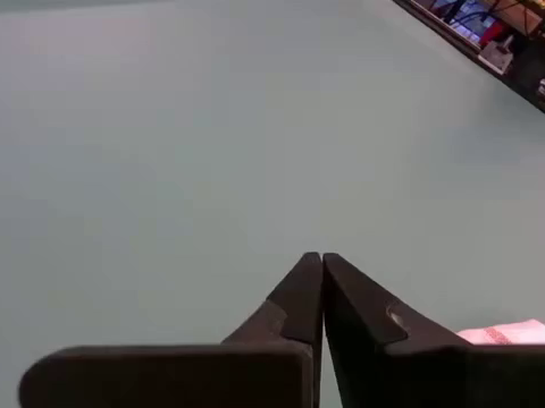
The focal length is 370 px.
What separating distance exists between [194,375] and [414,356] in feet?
0.092

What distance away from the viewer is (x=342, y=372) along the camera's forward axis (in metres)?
0.082

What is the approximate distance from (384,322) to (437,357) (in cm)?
2.4

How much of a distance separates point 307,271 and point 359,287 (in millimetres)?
15

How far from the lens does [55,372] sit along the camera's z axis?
0.037m

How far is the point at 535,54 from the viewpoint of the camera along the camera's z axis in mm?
576

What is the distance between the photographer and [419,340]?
2.27 inches

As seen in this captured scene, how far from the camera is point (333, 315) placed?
0.087m

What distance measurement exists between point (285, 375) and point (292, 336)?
0.025 meters

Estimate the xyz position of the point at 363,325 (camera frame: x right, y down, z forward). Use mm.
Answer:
(16, 22, 65)

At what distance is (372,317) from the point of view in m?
0.066

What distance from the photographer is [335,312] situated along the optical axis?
0.086 meters

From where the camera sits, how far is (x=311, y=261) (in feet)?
0.327

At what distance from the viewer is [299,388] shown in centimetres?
3.6

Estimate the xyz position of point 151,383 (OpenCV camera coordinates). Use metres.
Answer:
(-0.012, 0.018, 0.036)

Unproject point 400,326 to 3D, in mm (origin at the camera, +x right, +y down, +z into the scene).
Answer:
(22, 21, 63)
